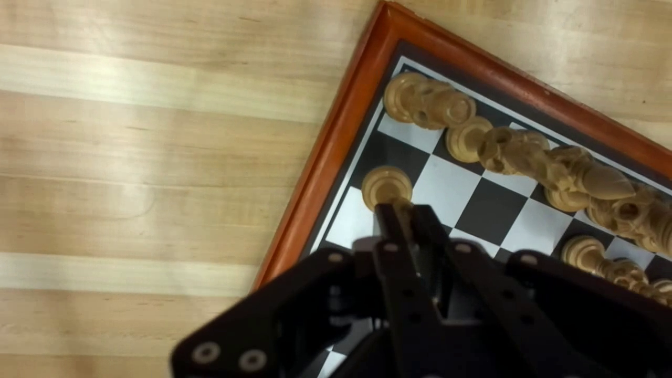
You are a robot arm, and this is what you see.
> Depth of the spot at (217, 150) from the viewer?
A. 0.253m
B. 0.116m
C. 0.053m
A
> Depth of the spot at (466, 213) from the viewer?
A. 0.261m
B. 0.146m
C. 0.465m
A
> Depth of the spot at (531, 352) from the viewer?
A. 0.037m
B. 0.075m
B
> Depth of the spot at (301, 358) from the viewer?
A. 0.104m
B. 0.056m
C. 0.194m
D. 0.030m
A
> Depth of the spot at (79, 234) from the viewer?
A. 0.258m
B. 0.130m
A
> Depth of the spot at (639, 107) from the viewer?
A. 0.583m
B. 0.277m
B
